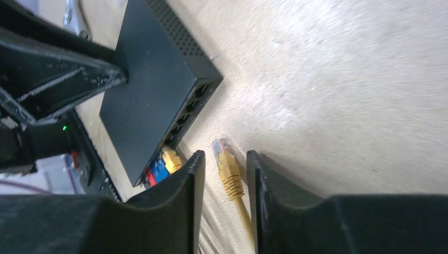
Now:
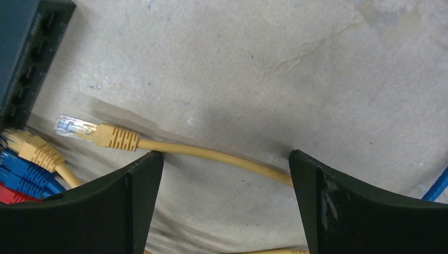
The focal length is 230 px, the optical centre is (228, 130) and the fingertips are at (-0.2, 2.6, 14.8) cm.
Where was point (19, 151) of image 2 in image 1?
[166, 163]
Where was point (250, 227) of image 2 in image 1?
out of view
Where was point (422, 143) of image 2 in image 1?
out of view
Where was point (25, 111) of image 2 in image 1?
[178, 138]
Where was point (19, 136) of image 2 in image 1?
[169, 153]
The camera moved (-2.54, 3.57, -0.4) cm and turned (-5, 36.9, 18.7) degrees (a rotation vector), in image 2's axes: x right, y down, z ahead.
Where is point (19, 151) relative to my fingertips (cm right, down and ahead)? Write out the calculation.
Same point in image 1: (166, 163)
Lens distortion: small
With the camera's turn undone = (166, 163) rotated by (5, -36.9, -18.7) degrees = (-35, 214)
Disparity in y = 214 - 151 = 63 px
Pixels from centre = 214 - 130 = 84 px
Depth = (focal length · move down - pixels from centre · move ahead) / disparity = (230 · 3.57 - 84 · (-0.4)) / 63 = (821.1 - (-33.6)) / 63 = 854.7 / 63 = 13.6 cm
Right of the camera ≈ -12.5 cm
Down from the camera ≈ 1.3 cm
From the fingertips = (right, down, depth) - fingertips = (-12.5, 1.3, 13.6) - (-0.2, 2.6, 14.8) = (-12.3, -1.3, -1.2) cm
Between the fingers? no
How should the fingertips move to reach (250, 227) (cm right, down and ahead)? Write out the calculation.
Same point in image 1: out of view, so can't triangulate
Depth by eye ≈ 18.0 cm
Right of the camera = (x - centre x) · depth / focal length = (250 - 228) · 18.0 / 230 = 1.7 cm
Down from the camera = (y - centre y) · depth / focal length = (227 - 130) · 18.0 / 230 = 7.6 cm
From the fingertips = (right, down, depth) - fingertips = (1.7, 7.6, 18.0) - (-0.2, 2.6, 14.8) = (1.9, 5.0, 3.2) cm
Between the fingers? no
